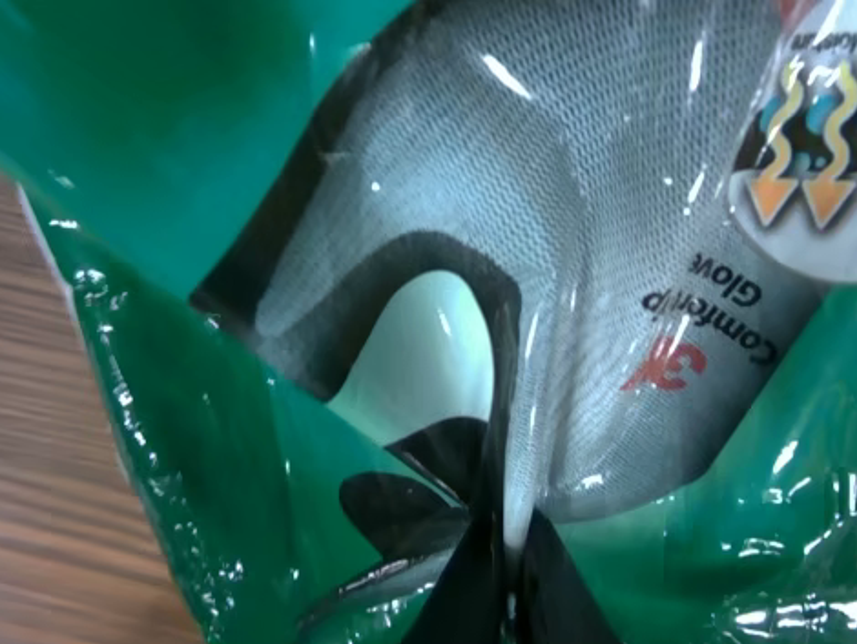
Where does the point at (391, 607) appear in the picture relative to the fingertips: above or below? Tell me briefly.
In the picture, the point at (391, 607) is below the fingertips.

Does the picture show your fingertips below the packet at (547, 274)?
Yes.

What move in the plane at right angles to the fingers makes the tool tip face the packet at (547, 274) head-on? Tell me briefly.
Approximately 0.5 cm right and 4.3 cm up.

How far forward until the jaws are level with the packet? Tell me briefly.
About 0.8 cm.

